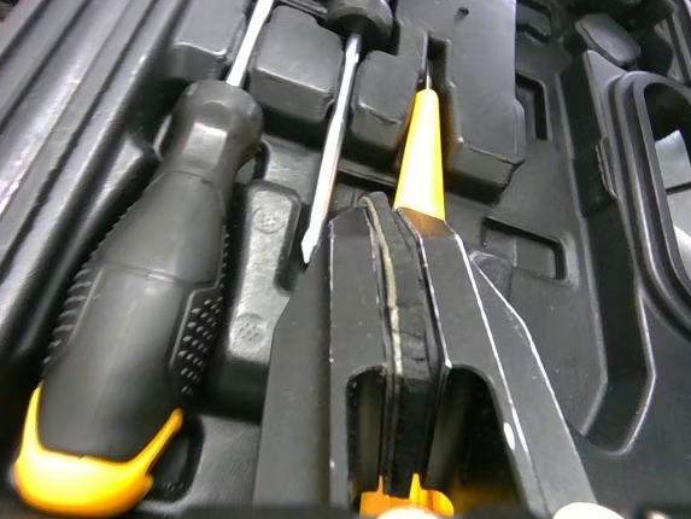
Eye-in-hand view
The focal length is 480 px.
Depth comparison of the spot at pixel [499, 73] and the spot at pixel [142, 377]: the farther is the spot at pixel [499, 73].
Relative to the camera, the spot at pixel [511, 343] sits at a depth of 6 centimeters.
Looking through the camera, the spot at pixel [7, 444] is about 8 centimeters away.
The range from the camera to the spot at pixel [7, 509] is 7 centimeters.
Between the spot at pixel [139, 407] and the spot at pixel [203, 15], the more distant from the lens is the spot at pixel [203, 15].
